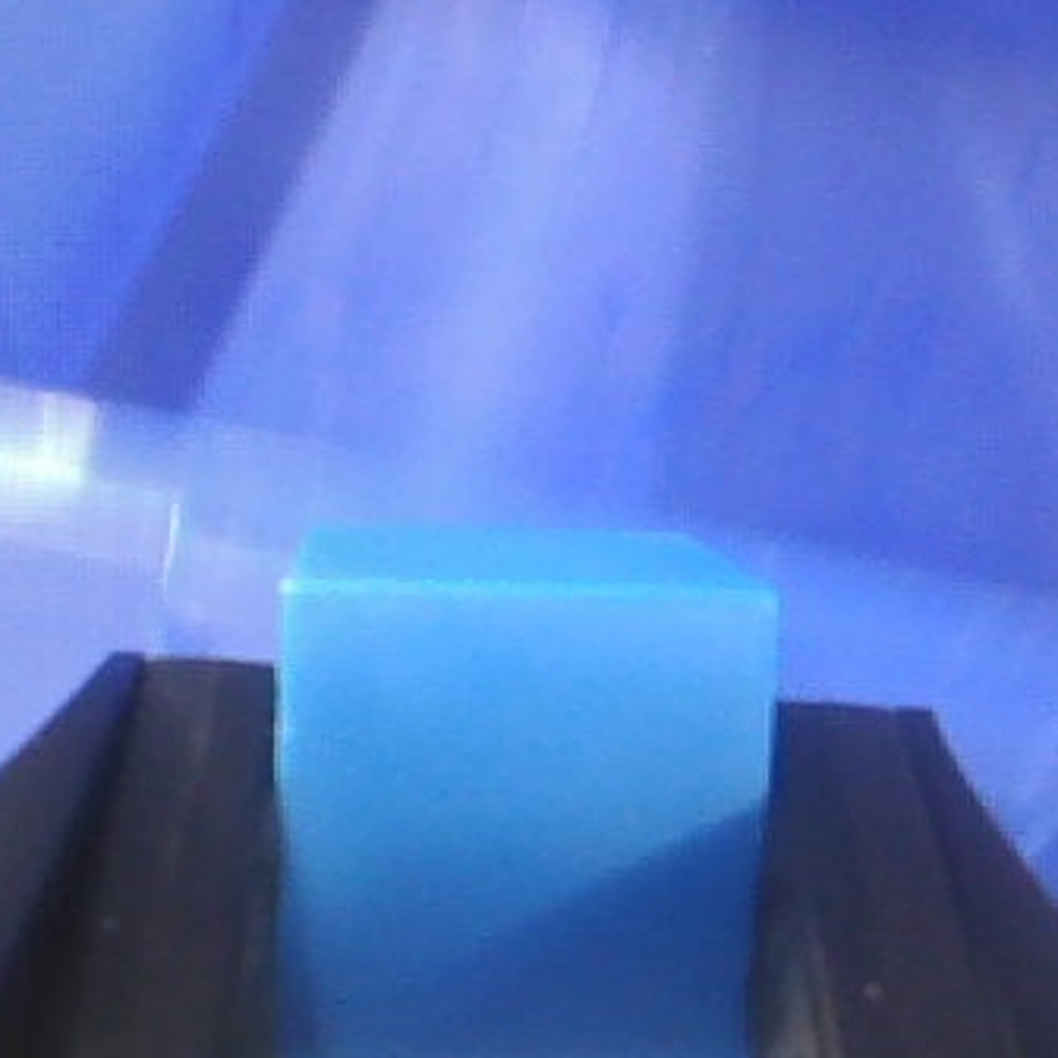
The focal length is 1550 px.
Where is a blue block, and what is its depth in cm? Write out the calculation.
Location: (517, 716)
Edge pixels: (284, 798), (763, 798)
Size in pixels = 763 - 284 = 479 px
Physical size ≈ 3.1 cm
Distance = focal length * physical size / size in pixels = 1550 * 3.1 / 479 = 10.0 cm
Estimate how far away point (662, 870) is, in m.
0.104
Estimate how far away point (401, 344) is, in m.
0.483
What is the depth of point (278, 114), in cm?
55.4
